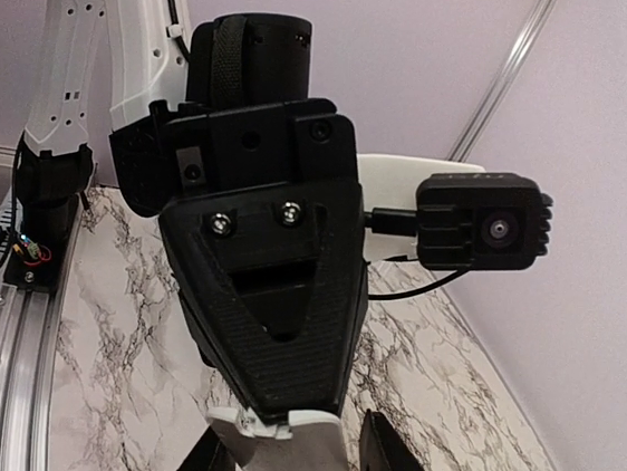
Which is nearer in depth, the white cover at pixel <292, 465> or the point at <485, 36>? the white cover at pixel <292, 465>
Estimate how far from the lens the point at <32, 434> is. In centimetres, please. 24.4 cm
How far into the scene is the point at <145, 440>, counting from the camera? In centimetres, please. 30.0 cm
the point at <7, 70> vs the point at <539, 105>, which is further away the point at <539, 105>
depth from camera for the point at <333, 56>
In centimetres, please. 63.2 cm
